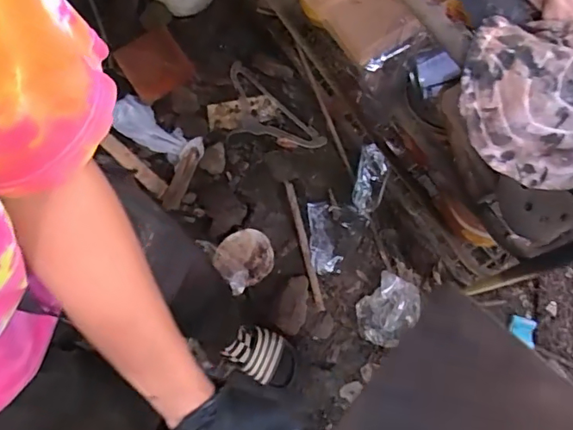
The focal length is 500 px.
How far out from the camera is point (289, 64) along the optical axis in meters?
1.51

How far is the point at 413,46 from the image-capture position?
711 mm

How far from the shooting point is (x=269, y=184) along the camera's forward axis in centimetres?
144.4

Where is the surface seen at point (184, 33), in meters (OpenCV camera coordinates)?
(-0.351, -0.639, 1.736)

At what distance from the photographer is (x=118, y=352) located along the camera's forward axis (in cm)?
42.6

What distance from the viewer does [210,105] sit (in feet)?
5.19

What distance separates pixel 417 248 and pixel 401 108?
670mm

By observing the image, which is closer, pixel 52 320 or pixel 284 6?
pixel 52 320

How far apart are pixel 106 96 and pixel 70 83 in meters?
0.04

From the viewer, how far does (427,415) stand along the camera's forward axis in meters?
0.47

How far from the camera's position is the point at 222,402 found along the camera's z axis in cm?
45.5

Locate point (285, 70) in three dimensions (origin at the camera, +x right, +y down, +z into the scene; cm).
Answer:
(0.0, -45.2, 152.5)

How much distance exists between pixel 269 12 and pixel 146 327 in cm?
128.0

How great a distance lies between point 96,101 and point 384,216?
1041 mm

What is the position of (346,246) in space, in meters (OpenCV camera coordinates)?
(0.163, 0.077, 1.333)

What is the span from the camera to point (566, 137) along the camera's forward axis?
359 millimetres

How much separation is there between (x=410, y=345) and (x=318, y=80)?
3.568 feet

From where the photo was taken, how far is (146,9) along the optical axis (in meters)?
1.74

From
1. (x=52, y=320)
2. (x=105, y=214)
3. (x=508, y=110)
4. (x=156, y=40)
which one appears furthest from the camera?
(x=156, y=40)

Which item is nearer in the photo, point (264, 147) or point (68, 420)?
point (68, 420)

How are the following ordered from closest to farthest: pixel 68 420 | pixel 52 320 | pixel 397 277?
pixel 52 320 < pixel 68 420 < pixel 397 277

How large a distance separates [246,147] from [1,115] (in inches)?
47.30

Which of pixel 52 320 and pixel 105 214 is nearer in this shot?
pixel 105 214
